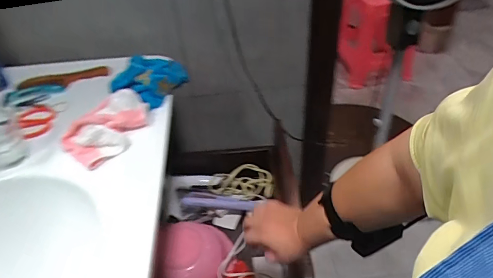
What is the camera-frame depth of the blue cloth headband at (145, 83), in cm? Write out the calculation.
Edge pixels: (110, 82), (187, 82)
True span across the line of sight ≈ 14.4 cm
Span in pixels = 187 − 110 = 77 px
Focal length ≈ 370 px
Distance = focal length × true span ÷ span in pixels = 370 × 14.4 ÷ 77 = 69.2 cm
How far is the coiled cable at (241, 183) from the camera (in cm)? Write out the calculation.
Edge pixels: (208, 186), (274, 186)
True span across the line of sight ≈ 16.6 cm
Span in pixels = 274 − 208 = 66 px
Distance = focal length × true span ÷ span in pixels = 370 × 16.6 ÷ 66 = 93.1 cm
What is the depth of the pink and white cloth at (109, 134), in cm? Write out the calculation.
Edge pixels: (73, 157), (145, 102)
True span across the line of sight ≈ 15.0 cm
Span in pixels = √((145 − 73)² + (157 − 102)²) = 91 px
Distance = focal length × true span ÷ span in pixels = 370 × 15.0 ÷ 91 = 61.0 cm
